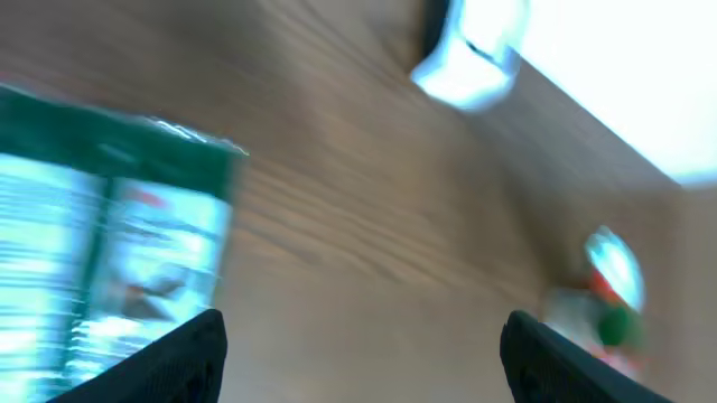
- Tool tip moves 6 cm along its heading. Still short of the package at (x=118, y=189) afterwards?
= yep
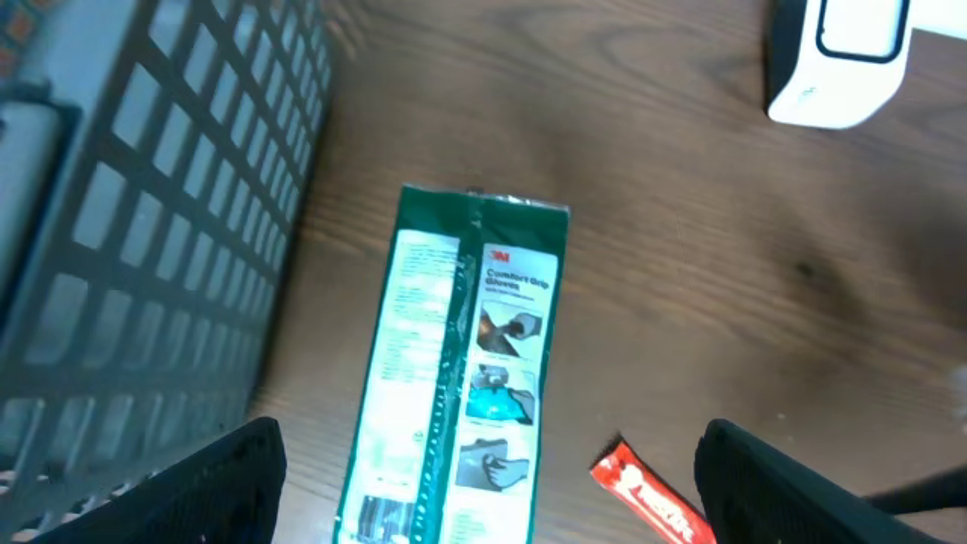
- Tool tip moves 10 cm along its heading. Still short of the small orange-edged packet at (x=623, y=475) afterwards?
= yep
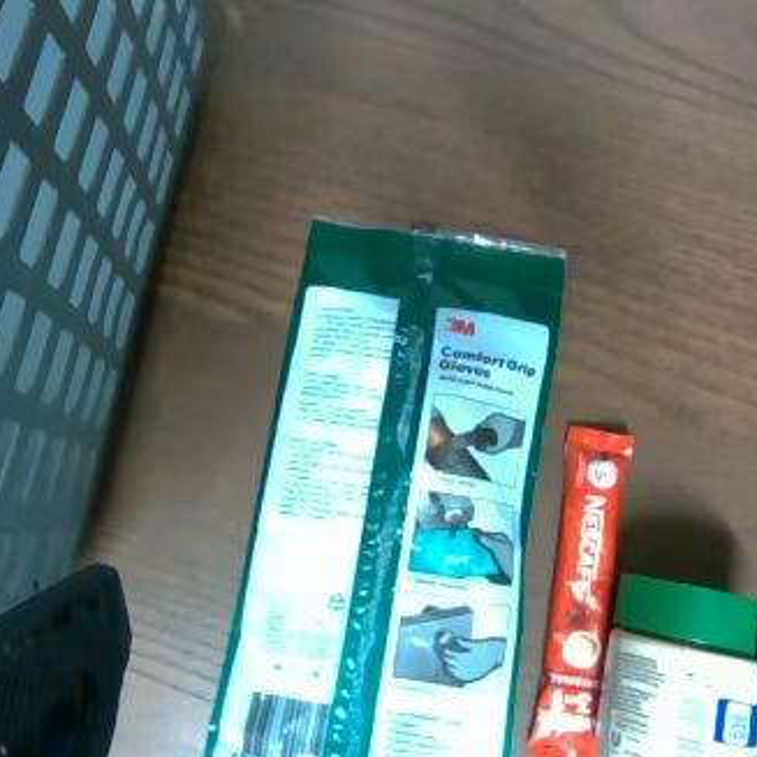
- Tool tip moves 10 cm along its heading. Still short of the red packet at (x=600, y=450) afterwards?
= yep
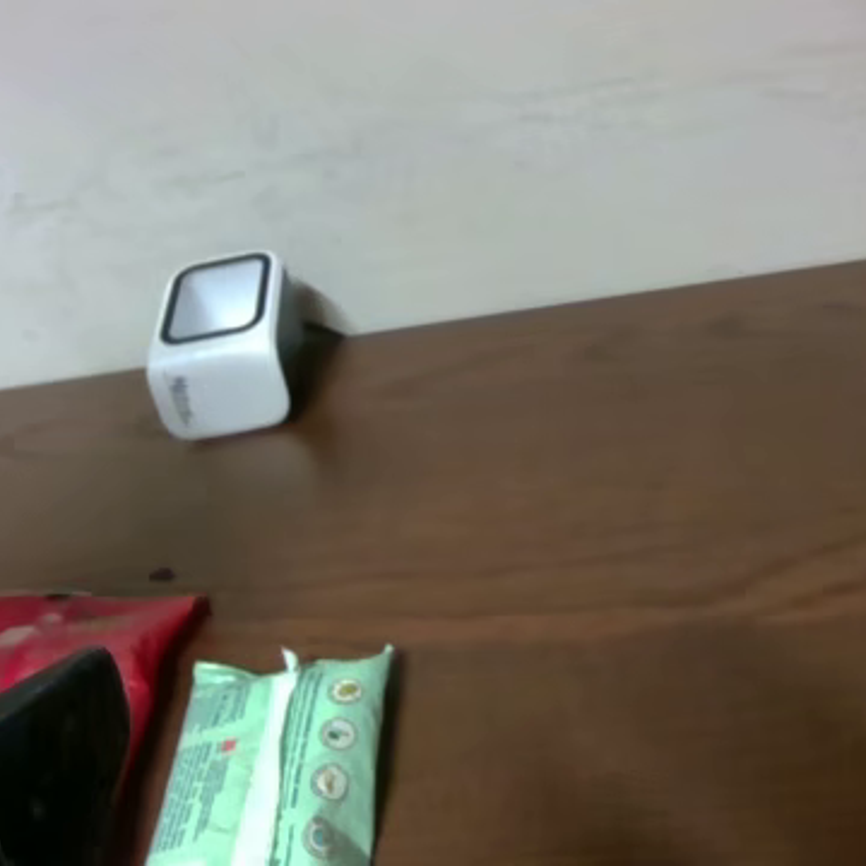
- Tool tip moves 7.1 cm along its heading. Still short of the pale green packet at (x=270, y=780) afterwards?
= yep
